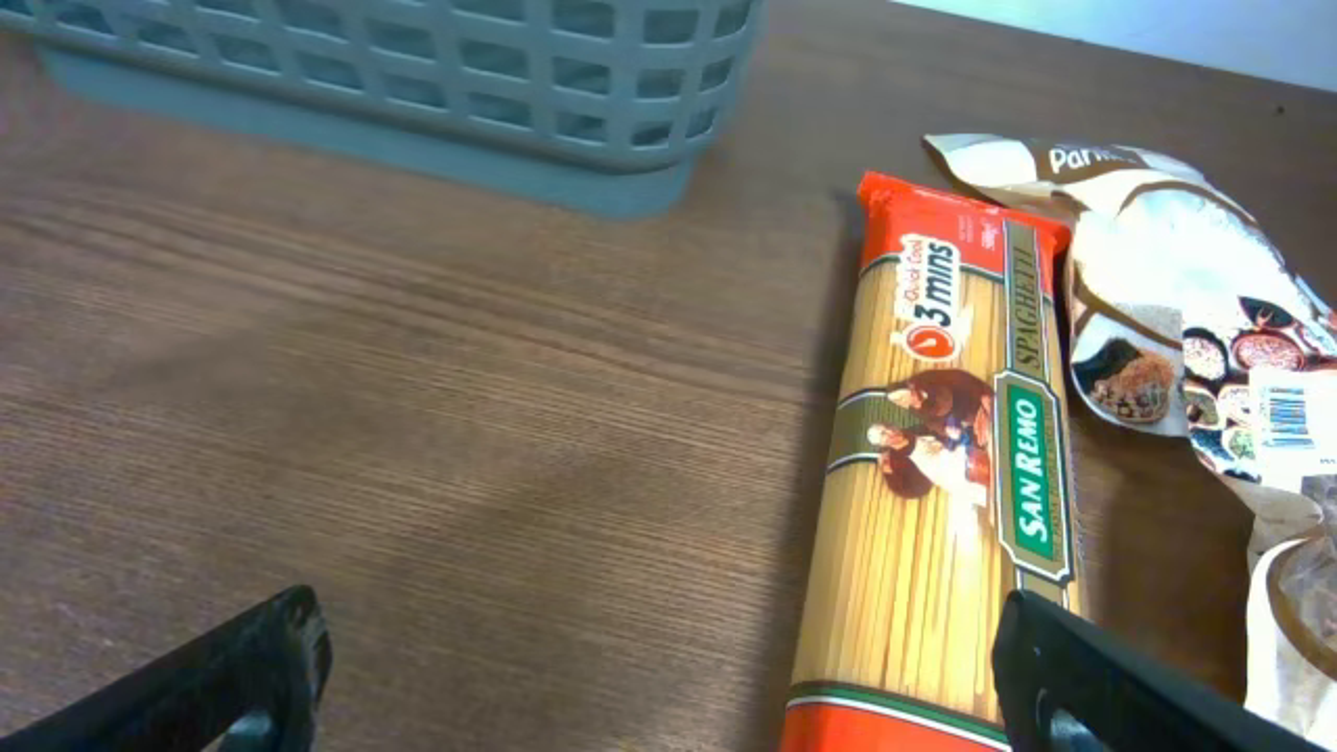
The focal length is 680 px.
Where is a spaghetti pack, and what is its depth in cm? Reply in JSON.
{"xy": [945, 523], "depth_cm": 20.5}
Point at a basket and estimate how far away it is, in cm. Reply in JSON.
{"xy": [554, 101], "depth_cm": 26.7}
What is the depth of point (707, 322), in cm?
29.2
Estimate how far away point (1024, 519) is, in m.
0.210
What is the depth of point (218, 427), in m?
0.234
